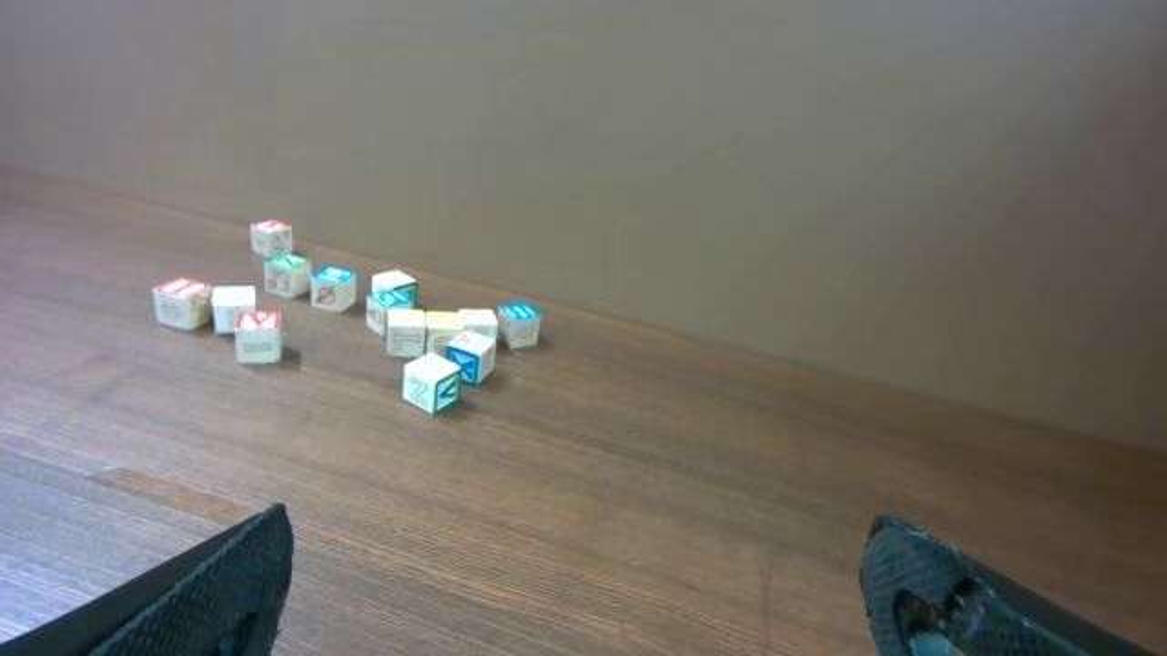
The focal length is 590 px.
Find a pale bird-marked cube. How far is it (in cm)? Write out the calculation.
Position in the image: (179, 294)
Edge pixels: (154, 304), (208, 304)
Size in pixels = 208 - 154 = 54 px
Physical size ≈ 4.0 cm
Distance = focal length × physical size / size in pixels = 590 × 4.0 / 54 = 43.7 cm
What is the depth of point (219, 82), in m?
0.635
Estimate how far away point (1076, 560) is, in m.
0.414
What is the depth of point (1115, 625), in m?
0.364
